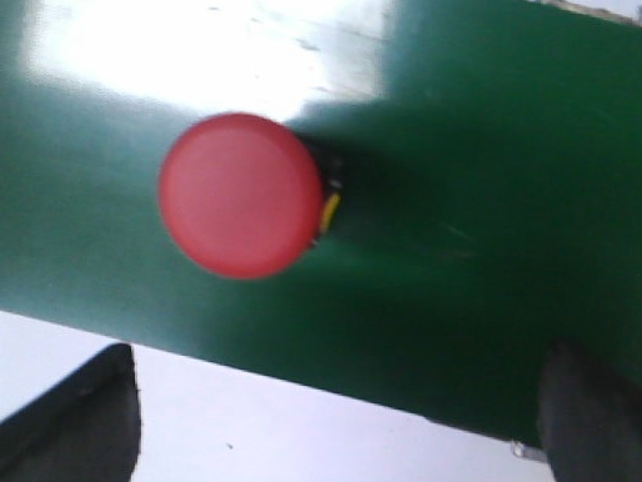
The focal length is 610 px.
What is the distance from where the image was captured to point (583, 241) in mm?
217

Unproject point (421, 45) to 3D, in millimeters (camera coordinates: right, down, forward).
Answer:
(35, -67, 209)

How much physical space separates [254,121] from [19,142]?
0.423 feet

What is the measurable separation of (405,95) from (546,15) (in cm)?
5.4

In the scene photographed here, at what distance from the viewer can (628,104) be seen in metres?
0.209

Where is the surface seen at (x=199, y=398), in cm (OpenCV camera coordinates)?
(-6.0, 7.8, 30.9)

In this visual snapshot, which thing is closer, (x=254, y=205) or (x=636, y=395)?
(x=636, y=395)

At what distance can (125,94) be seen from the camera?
0.709 ft

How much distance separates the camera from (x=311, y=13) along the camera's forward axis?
0.684 feet

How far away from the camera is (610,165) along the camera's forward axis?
21.2 cm

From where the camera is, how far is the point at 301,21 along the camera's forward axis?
20.9 centimetres

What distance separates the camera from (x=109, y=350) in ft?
0.359

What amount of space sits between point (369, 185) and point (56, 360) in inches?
7.47

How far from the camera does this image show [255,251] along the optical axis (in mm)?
132

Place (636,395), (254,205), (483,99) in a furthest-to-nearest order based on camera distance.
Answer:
(483,99) → (254,205) → (636,395)

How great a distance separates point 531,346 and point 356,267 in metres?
0.070

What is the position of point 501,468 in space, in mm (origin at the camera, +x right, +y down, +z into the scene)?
(89, 112, 306)

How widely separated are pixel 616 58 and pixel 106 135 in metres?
0.178

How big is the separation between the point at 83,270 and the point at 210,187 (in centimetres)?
11.6

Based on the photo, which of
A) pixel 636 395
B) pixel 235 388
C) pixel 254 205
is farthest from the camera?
pixel 235 388

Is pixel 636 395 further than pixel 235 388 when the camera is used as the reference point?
No

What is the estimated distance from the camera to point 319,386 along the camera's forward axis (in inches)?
9.07

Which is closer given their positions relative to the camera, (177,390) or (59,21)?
(59,21)
